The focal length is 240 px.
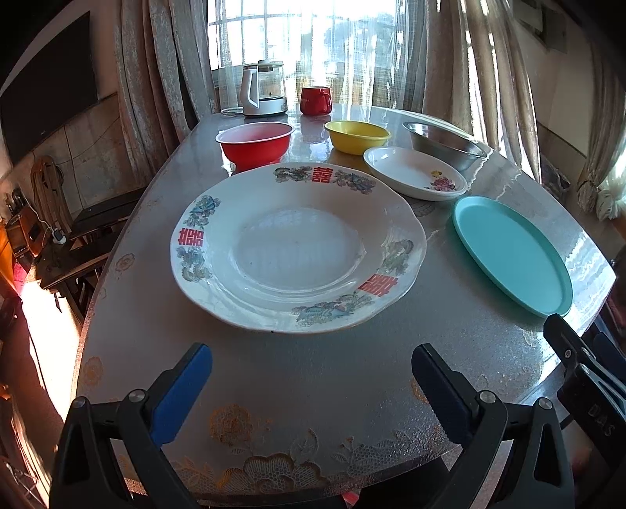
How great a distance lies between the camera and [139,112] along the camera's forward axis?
69.7cm

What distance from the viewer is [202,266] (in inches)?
6.08

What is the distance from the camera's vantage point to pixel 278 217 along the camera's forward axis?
0.730 ft

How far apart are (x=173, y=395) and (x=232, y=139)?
363 mm

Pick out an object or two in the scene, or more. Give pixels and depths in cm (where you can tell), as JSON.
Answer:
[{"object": "red mug", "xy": [315, 100], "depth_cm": 52.5}, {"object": "small white flowered dish", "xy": [414, 178], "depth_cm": 31.3}, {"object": "glass kettle", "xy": [263, 90]}, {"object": "teal plate", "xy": [513, 255], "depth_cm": 20.7}, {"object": "round table", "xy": [313, 384], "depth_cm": 13.5}, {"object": "yellow bowl", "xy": [357, 136], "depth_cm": 32.1}]

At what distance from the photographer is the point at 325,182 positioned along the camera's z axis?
0.232m

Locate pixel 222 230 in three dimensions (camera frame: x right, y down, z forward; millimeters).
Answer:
(-78, -37, 197)

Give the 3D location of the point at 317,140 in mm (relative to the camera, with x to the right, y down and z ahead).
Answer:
(11, -256, 412)

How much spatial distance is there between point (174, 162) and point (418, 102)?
46.30 inches

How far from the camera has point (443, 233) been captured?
0.232 m

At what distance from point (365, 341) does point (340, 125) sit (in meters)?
0.396

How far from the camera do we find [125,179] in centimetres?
99.1

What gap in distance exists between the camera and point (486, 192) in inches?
12.58

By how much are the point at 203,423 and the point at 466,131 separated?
1327 millimetres

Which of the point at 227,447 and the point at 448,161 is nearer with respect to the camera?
the point at 227,447

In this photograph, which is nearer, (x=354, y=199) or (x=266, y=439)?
(x=266, y=439)

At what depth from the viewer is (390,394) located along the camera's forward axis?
0.425 feet

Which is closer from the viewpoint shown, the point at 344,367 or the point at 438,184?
the point at 344,367
